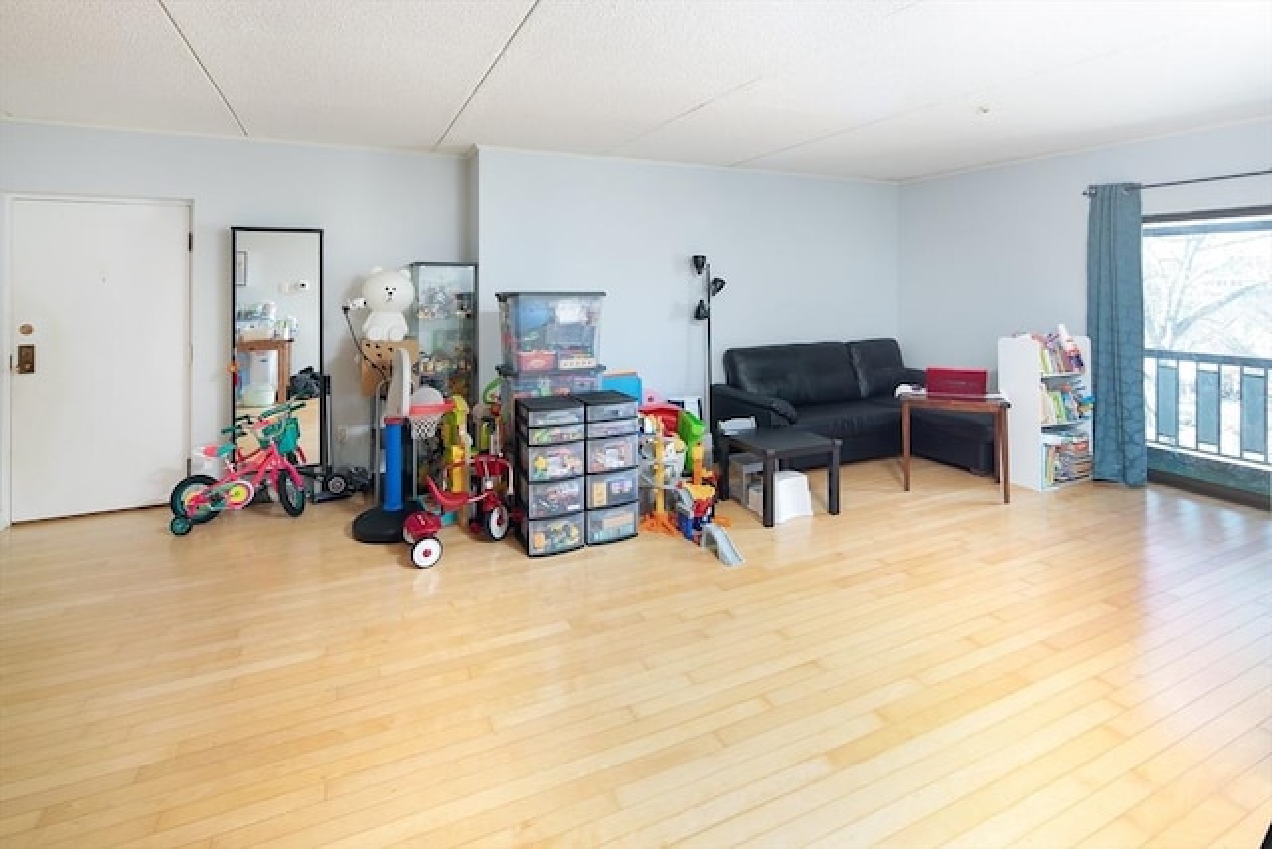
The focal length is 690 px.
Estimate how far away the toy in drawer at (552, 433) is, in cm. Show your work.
Endpoints: (521, 436), (584, 434)
Real size ≈ 33.1 cm
Size in pixels = √((584 − 521)² + (436 − 434)²) = 63 px
Depth = focal length × real size / size in pixels = 690 × 33.1 / 63 = 362.5 cm
